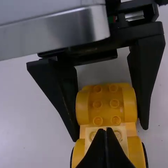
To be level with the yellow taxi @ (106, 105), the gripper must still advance 0.023 meters.
